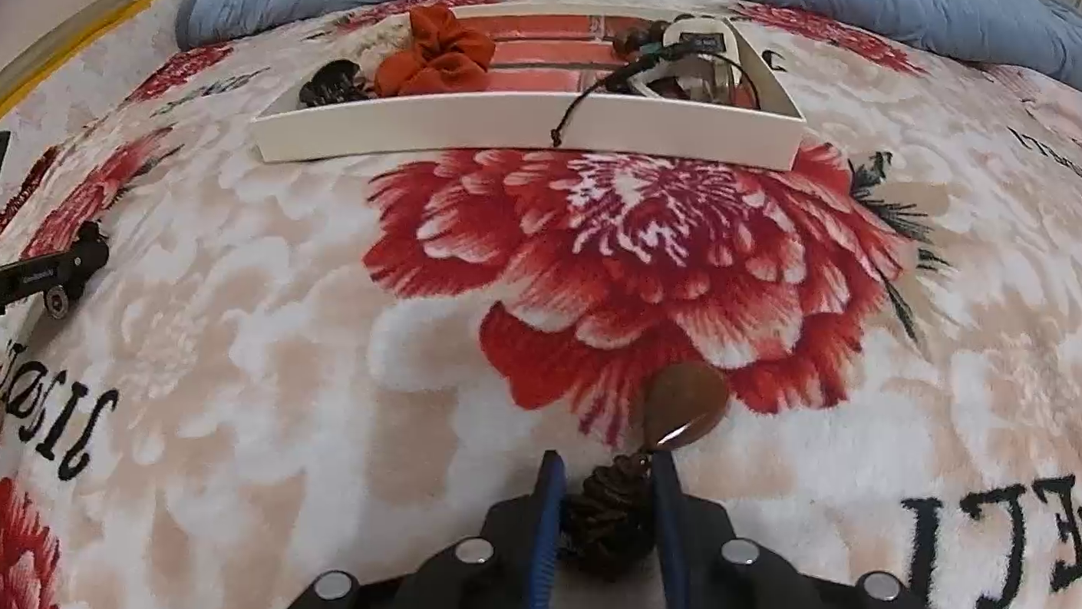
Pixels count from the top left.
A cursor meant for the orange scrunchie was placed on the brown teardrop pendant by mistake. Which direction, as seen in this photo, corrects it: right or left?
Answer:
Left
If x-coordinates increased from the right edge toward the left edge, would the brown teardrop pendant have a higher x-coordinate than the orange scrunchie?
Answer:
No
Which would a lidar pulse from the camera bounce back from later: the brown teardrop pendant or the orange scrunchie?
Answer:
The orange scrunchie
